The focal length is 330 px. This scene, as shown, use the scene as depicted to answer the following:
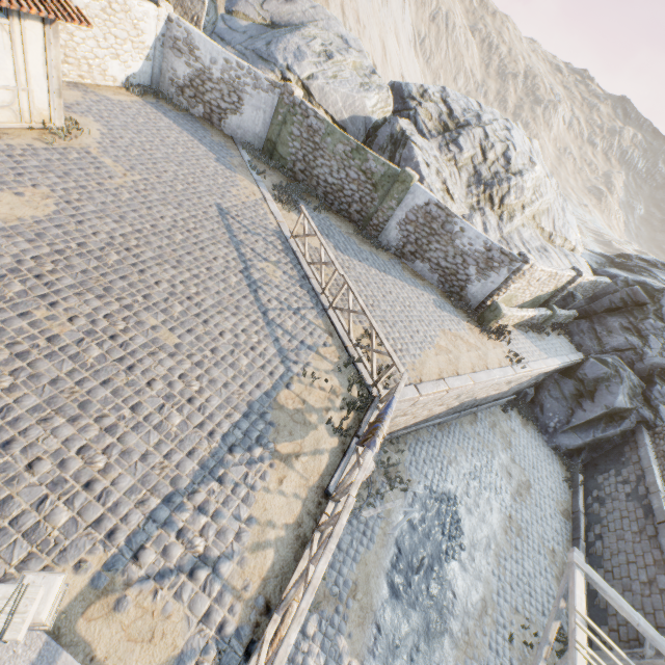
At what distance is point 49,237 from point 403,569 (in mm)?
12436

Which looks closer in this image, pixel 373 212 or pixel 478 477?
pixel 478 477

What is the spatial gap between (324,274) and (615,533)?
1467 cm

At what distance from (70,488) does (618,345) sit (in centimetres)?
2251

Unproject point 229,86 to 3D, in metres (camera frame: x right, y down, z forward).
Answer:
(-4.57, -10.87, 14.71)

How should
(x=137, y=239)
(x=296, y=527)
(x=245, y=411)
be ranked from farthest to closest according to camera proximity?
(x=137, y=239) > (x=245, y=411) > (x=296, y=527)

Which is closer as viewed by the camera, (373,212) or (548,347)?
(373,212)

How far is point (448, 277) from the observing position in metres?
15.1

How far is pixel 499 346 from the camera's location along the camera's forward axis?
14383 mm

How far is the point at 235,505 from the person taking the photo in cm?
562

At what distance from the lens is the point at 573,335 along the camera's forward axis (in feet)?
64.6

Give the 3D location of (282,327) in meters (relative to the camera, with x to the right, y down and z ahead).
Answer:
(-1.36, -0.13, 8.96)

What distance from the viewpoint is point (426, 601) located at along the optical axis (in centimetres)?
928

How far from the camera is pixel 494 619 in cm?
982

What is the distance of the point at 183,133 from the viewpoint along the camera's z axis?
1384 centimetres

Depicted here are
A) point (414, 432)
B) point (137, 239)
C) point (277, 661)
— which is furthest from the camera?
point (414, 432)

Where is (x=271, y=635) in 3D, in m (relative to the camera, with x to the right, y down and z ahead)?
(-0.84, 4.18, 4.59)

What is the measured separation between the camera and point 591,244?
237 feet

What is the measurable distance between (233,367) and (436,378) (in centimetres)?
650

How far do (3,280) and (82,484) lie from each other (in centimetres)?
439

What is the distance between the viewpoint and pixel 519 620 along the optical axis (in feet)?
33.3

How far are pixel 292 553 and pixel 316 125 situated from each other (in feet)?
50.7

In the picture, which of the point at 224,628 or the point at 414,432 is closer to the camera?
the point at 224,628
